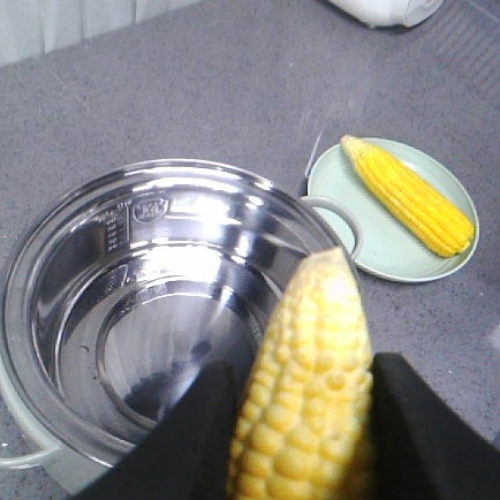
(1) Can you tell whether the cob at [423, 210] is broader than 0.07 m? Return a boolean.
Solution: false
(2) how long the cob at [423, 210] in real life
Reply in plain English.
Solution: The real-world length of the cob at [423, 210] comes to approximately 0.185 m.
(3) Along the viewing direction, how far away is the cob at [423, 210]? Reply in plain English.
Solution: The picture puts the cob at [423, 210] at a depth of 0.604 m.
